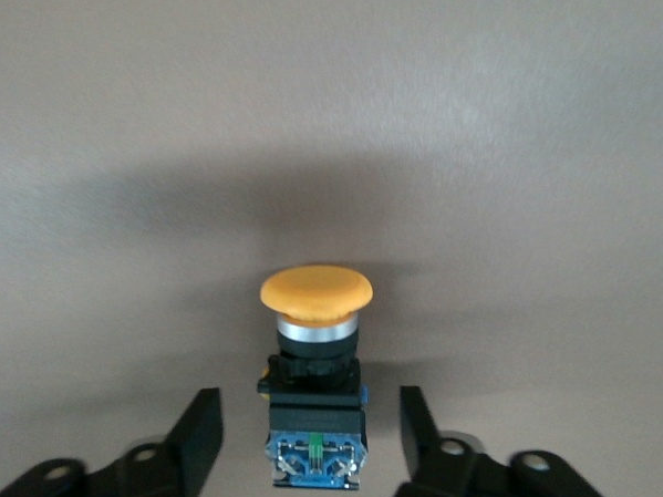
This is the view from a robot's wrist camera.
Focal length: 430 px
How far is the tiny orange-capped push button @ x=314, y=374 from me, looking through this camera? Answer in m. A rough figure will do. Format: JSON

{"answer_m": 0.15}

Length of the straight line joining the spot at x=78, y=269 and the tiny orange-capped push button @ x=314, y=374? Answer in m. A rough figure will do. Format: JSON

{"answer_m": 0.10}

Guess how far the spot at x=323, y=300 is from the lens. Answer in m. A rough figure will do. Format: JSON

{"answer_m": 0.14}

Find the depth of the spot at x=628, y=246. Answer in m. A rough figure will do. Format: JSON

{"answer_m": 0.16}

What's the distance from my viewpoint to the spot at x=172, y=338? Answer in m. A rough figure will do. Format: JSON

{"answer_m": 0.17}

